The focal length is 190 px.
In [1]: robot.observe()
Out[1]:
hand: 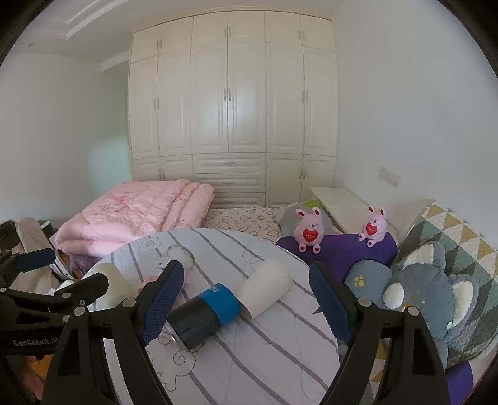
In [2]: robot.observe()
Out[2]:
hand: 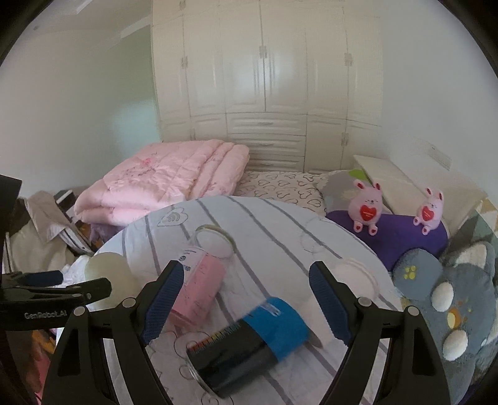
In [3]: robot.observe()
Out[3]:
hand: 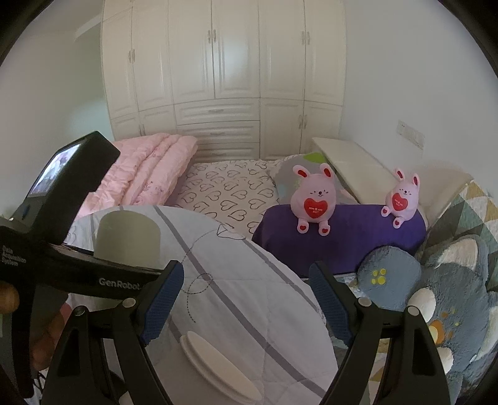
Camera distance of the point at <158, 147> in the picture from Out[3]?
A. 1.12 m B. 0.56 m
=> A
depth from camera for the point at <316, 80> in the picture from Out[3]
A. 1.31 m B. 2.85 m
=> A
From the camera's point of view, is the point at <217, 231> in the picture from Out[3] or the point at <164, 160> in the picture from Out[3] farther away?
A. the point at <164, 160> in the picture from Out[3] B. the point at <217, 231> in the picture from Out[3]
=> A
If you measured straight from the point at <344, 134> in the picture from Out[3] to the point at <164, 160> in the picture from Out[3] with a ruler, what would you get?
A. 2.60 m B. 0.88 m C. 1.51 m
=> C
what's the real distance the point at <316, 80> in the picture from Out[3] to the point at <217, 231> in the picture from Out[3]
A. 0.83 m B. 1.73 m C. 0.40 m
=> B
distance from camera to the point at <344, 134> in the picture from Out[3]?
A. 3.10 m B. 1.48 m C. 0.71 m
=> B
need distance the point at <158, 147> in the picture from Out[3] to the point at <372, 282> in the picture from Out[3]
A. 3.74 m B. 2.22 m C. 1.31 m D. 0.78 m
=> C
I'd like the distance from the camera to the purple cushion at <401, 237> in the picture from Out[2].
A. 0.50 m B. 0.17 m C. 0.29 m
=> A
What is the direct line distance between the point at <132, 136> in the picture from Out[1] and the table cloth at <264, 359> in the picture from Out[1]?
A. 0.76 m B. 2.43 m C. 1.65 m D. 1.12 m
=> B
